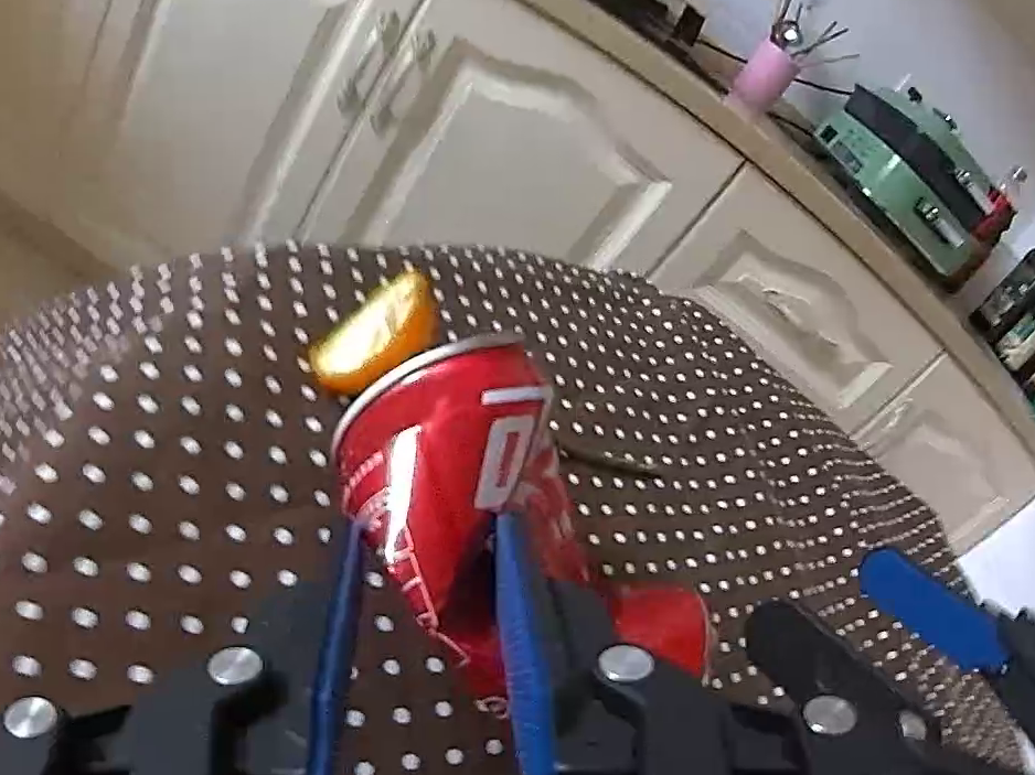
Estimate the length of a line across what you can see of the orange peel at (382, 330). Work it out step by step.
Real size ≈ 4.2 cm
Opposite edges: (313, 377), (434, 296)
Apparent size = √((434 − 313)² + (377 − 296)²) = 146 px
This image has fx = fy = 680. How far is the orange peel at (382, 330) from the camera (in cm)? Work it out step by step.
Distance = focal length × real size / apparent size = 680 × 4.2 / 146 = 19.6 cm
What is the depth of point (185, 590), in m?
0.137
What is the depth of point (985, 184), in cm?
69.6
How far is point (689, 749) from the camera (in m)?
0.063
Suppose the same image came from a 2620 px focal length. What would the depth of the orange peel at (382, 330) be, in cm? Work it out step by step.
Distance = focal length × real size / apparent size = 2620 × 4.2 / 146 = 75.4 cm
